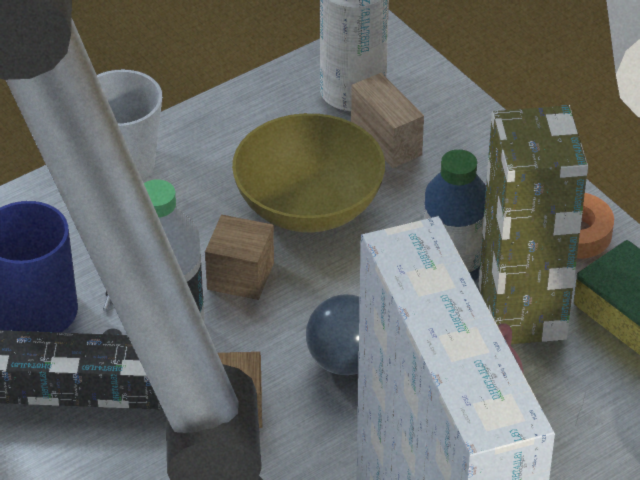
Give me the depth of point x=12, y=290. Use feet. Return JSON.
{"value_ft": 5.6}
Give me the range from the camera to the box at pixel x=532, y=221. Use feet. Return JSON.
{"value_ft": 5.4}
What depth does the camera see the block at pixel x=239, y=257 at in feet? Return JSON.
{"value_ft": 5.8}
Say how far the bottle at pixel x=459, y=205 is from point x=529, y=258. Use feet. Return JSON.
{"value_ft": 0.3}
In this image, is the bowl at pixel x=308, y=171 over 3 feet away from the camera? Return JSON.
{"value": true}
